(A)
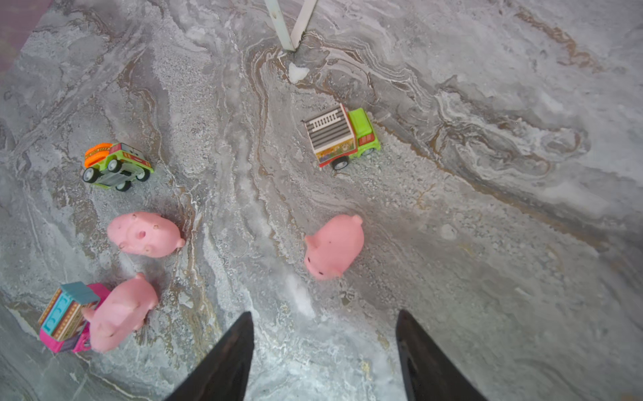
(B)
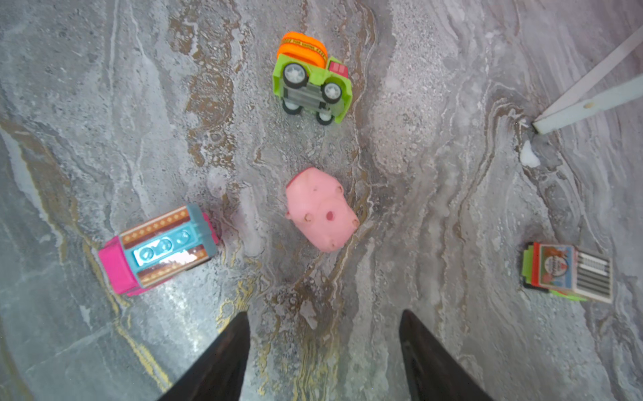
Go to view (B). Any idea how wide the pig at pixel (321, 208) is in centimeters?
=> Around 4.3 centimetres across.
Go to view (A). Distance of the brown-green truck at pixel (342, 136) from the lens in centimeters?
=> Depth: 14.7 centimetres.
